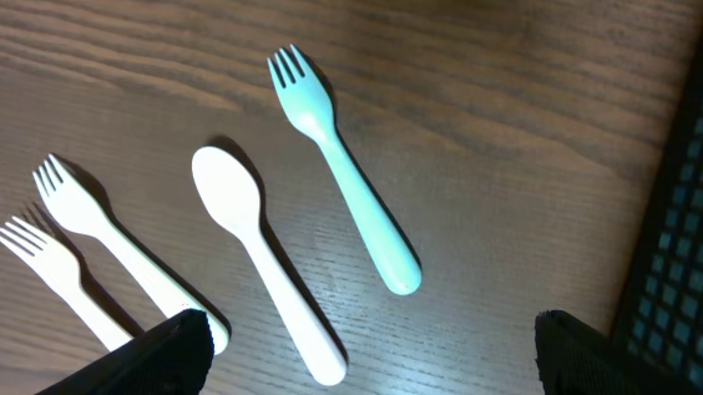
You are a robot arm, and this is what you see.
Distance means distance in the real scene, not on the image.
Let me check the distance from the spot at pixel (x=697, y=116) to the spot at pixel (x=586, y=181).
Approx. 6.4 cm.
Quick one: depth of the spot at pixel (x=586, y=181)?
Approx. 22.7 cm.
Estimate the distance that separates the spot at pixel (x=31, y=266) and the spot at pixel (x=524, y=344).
Approx. 30.8 cm.
